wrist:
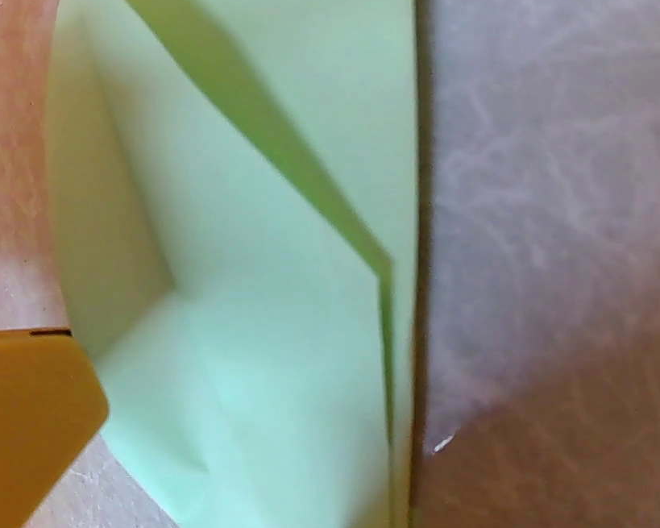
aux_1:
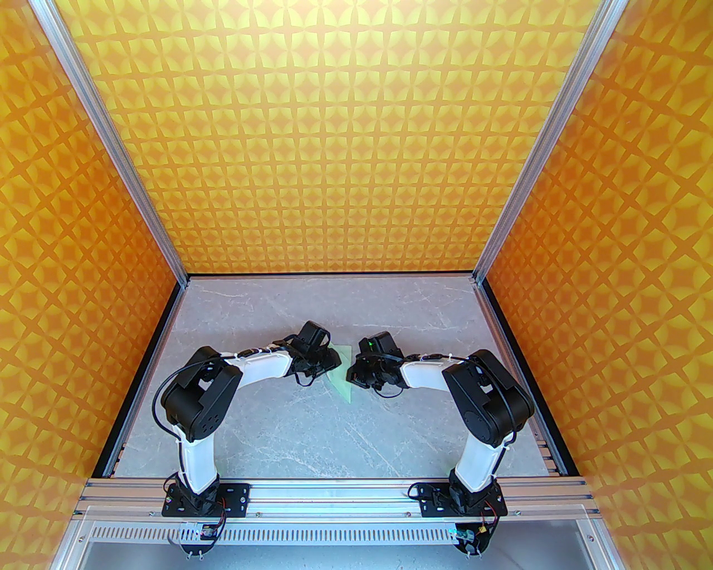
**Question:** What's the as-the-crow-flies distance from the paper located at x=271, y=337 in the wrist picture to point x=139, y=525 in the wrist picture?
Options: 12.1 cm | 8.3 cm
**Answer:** 12.1 cm

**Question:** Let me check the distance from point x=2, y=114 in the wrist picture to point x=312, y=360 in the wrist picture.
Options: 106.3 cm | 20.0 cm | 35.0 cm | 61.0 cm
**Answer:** 20.0 cm

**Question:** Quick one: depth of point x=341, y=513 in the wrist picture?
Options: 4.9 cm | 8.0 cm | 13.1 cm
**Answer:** 8.0 cm

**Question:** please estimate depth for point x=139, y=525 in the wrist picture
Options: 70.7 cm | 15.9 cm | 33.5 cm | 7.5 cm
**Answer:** 15.9 cm

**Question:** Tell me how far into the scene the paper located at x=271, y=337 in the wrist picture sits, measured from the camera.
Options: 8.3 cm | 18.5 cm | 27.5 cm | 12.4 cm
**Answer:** 8.3 cm

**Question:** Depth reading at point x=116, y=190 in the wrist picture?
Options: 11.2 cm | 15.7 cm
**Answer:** 11.2 cm

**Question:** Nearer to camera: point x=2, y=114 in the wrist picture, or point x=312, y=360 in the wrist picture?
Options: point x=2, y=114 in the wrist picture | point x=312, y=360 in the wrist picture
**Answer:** point x=312, y=360 in the wrist picture

